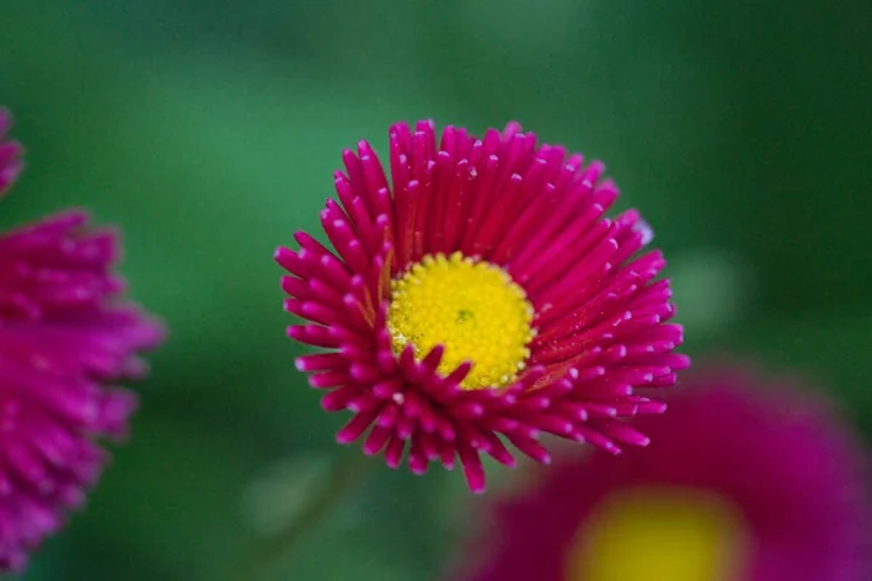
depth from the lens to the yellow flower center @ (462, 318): 6.1 inches
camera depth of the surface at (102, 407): 5.5 inches
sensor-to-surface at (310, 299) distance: 5.5 inches
